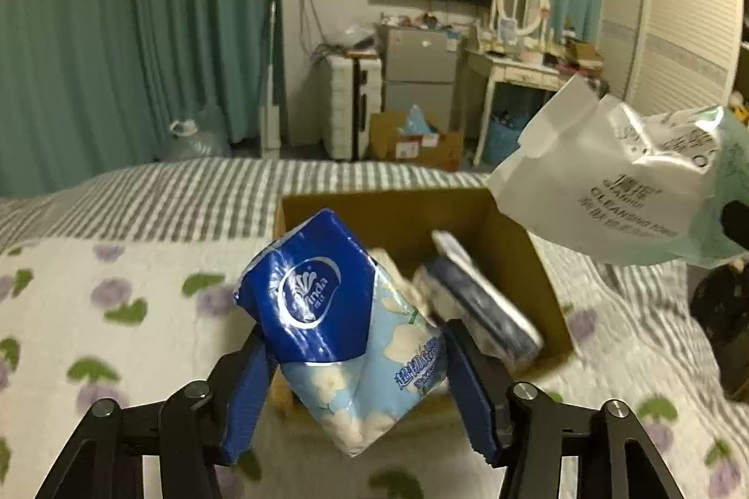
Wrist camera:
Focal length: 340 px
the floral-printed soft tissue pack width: 0.04 m.
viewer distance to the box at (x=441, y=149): 1.52 m.
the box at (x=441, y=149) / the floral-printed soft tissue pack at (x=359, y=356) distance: 1.54 m.
